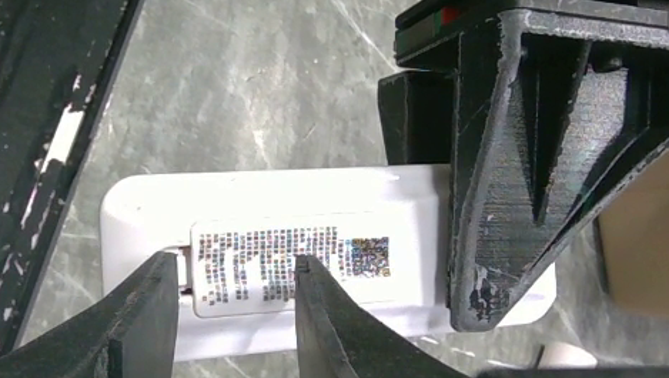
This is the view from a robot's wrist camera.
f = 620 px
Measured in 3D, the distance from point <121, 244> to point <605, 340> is 53 cm.
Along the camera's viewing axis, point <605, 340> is 58 cm out.
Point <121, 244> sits 15 cm from the camera.
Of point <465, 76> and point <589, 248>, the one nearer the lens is point <465, 76>.
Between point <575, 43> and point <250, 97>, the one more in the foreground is point <575, 43>.
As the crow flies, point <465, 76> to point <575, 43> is 3 cm.
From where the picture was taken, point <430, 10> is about 19 cm away.
